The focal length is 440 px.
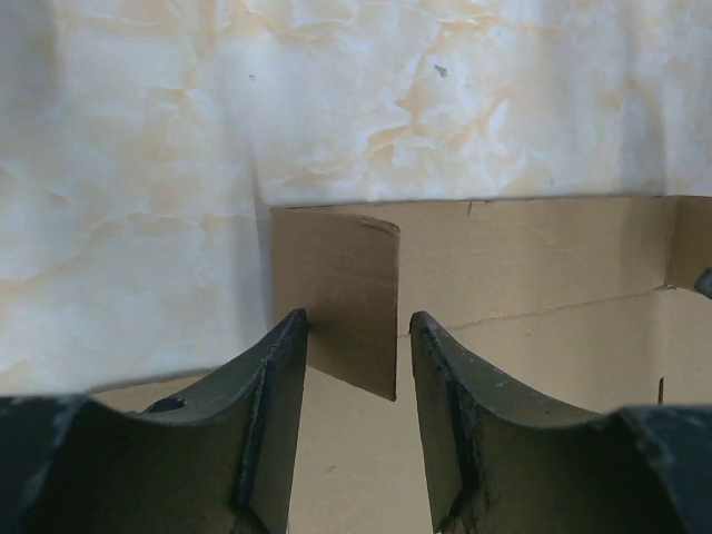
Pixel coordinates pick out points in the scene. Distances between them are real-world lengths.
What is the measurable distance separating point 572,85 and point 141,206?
213 millimetres

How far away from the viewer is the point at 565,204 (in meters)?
0.231

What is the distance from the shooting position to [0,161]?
0.422 feet

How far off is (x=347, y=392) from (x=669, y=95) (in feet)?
0.848

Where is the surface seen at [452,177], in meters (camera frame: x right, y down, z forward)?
(0.041, -0.041, 0.198)

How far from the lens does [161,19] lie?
142 millimetres

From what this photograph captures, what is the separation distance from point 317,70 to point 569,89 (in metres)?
0.138

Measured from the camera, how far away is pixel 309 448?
183 mm

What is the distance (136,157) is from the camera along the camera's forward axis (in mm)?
143

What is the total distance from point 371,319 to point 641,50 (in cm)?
23.8

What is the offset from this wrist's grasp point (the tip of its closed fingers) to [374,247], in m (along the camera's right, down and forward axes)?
(0.003, -0.025, -0.023)

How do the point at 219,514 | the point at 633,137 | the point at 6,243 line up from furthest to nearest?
the point at 633,137 > the point at 6,243 > the point at 219,514

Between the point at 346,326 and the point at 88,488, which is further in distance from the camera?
the point at 346,326

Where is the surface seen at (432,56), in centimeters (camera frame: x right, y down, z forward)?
(3.1, -9.2, 18.7)

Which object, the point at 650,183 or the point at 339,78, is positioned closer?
the point at 339,78

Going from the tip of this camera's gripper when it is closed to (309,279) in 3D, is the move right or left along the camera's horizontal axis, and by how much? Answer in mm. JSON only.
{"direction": "left", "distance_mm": 19}

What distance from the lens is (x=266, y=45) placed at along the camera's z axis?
157 mm

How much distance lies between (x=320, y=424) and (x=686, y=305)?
26.5 cm

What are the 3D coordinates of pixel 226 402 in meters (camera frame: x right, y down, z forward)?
(-0.024, 0.023, 0.075)

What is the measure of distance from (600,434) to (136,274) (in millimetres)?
147

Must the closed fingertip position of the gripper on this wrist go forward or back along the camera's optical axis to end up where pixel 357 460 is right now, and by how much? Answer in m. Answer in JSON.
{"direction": "forward", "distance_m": 0.044}

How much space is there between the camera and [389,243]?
122 mm

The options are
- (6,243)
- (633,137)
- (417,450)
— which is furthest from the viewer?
(633,137)

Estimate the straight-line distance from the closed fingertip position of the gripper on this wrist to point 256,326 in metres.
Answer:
0.045

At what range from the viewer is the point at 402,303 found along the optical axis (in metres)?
0.194

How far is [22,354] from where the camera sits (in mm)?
136

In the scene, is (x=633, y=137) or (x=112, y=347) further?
(x=633, y=137)
